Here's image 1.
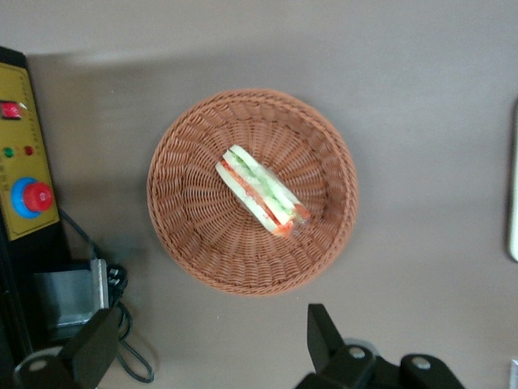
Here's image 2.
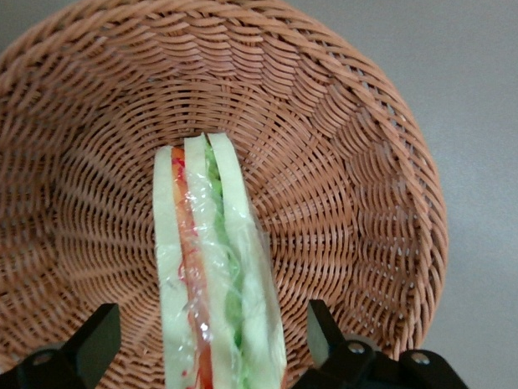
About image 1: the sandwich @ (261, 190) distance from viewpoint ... 15.9in
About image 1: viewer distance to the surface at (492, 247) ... 19.7in
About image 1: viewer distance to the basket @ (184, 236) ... 19.8in
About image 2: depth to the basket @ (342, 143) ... 8.0in
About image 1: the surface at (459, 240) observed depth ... 19.8in
